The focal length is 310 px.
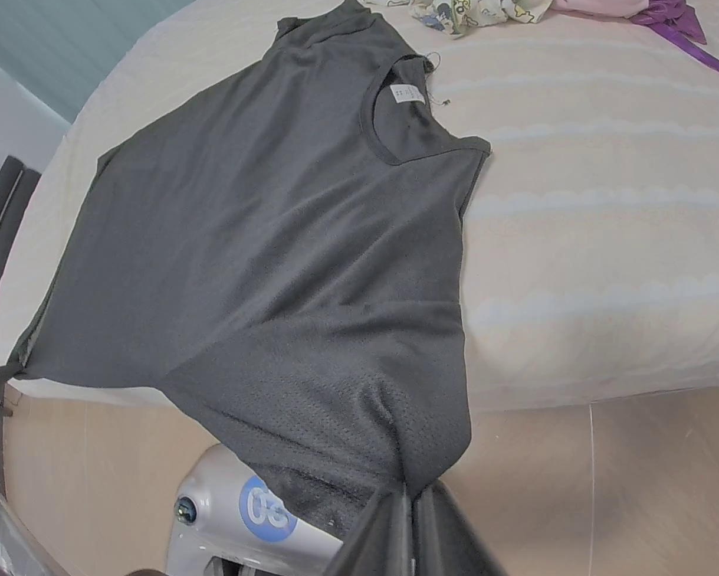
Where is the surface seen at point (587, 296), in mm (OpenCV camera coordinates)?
(147, 2, 165)

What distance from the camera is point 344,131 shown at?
0.889 ft

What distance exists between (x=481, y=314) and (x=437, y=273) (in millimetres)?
39

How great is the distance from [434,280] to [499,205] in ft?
0.265

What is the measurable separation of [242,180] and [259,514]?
401 millimetres

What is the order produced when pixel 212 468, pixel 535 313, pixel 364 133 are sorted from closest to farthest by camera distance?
1. pixel 535 313
2. pixel 364 133
3. pixel 212 468

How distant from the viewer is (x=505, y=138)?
0.739 feet

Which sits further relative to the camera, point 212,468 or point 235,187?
point 212,468

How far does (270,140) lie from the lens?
0.299 meters

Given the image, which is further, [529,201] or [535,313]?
[529,201]

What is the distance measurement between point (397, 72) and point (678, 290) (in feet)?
1.020

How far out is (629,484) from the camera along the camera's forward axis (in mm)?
368

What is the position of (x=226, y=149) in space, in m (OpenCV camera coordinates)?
(-0.150, -0.155, 0.323)

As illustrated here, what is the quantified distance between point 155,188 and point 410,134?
0.307m

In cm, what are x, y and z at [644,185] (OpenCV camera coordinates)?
(21.6, -8.8, 17.2)

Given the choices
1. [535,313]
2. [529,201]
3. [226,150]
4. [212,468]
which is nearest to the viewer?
[535,313]

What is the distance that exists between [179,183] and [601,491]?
82.5cm

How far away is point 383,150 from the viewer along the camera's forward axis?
0.811ft

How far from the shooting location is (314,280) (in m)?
0.204

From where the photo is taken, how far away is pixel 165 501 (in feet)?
2.209

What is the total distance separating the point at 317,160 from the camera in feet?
0.842

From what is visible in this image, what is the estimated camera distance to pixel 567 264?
0.175 meters

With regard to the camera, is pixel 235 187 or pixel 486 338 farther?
pixel 235 187
